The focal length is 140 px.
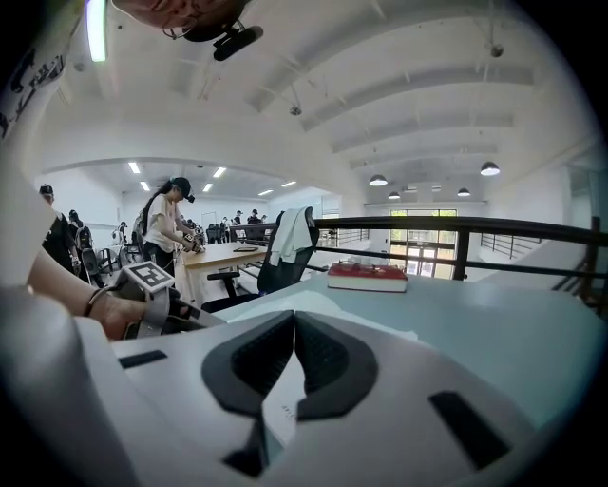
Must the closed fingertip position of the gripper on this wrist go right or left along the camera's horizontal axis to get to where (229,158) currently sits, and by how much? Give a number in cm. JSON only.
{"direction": "left", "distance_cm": 134.3}

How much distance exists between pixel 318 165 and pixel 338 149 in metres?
0.991

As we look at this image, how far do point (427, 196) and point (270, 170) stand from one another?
591.6 centimetres

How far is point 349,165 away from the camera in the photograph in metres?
5.114

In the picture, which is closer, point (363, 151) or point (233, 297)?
point (233, 297)

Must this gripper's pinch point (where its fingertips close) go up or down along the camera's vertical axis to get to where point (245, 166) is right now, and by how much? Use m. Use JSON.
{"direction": "up", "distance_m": 1.582}

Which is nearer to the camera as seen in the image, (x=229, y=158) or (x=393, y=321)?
(x=393, y=321)

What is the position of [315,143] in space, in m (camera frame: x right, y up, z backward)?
(0.491, 2.974, -3.825)

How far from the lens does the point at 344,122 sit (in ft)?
10.013

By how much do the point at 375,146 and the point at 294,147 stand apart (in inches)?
104.10

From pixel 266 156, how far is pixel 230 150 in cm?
82.8

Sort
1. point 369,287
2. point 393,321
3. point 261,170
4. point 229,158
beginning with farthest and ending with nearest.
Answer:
point 261,170
point 229,158
point 369,287
point 393,321

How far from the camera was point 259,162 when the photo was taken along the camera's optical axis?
9.292ft

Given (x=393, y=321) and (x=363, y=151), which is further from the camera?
(x=363, y=151)

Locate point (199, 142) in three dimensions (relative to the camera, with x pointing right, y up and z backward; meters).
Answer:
(-1.784, 1.768, -1.934)

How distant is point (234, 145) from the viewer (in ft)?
7.819

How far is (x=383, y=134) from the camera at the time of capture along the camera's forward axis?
317.8 centimetres

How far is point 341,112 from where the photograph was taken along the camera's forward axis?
8.371 ft

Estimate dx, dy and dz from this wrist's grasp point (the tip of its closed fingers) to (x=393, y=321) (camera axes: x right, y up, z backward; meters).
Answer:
(0.222, -0.131, -0.163)

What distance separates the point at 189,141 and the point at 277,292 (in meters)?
2.972

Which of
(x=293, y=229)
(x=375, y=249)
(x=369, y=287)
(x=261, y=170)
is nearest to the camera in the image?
(x=369, y=287)

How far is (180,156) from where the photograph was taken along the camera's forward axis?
1.781 m

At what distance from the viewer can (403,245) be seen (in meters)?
5.757

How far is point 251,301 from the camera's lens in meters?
0.409

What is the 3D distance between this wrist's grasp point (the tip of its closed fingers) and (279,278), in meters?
0.881

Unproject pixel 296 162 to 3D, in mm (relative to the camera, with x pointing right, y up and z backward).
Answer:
(-71, 2100, -3506)

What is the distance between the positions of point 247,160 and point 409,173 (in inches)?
225.91
